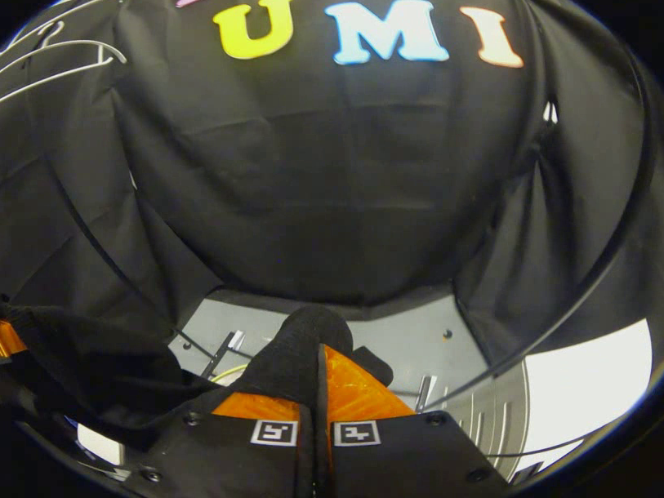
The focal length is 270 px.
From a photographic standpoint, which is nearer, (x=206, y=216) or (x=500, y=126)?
(x=500, y=126)

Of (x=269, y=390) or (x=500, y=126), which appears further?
(x=500, y=126)

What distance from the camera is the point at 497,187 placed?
78.9 cm

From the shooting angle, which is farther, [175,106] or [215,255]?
[215,255]

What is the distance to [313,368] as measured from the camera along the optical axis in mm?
112

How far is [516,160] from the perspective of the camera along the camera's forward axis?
68.7 centimetres

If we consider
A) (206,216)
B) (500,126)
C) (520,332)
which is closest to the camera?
(500,126)

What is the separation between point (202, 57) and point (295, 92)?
0.386 m

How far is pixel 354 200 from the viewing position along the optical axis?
2.772 feet

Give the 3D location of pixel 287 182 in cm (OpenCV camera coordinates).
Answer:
(-14.8, -25.2, 83.7)

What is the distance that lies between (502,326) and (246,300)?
1.146 metres

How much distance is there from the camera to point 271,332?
40.93 inches

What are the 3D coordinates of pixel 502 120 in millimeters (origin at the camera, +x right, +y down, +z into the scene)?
(535, -433, 582)

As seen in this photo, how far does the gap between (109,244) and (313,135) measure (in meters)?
0.899

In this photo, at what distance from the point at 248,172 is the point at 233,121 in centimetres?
21.3

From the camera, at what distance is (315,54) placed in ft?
1.844

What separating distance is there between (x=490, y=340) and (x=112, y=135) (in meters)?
1.743

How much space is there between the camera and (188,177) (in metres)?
0.848

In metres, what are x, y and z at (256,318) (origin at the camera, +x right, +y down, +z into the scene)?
(-0.337, 0.361, 1.107)

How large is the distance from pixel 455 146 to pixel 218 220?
2.942 feet

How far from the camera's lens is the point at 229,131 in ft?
2.439

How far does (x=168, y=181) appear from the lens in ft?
2.727

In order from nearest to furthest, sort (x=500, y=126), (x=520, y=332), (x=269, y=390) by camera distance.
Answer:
(x=269, y=390)
(x=500, y=126)
(x=520, y=332)
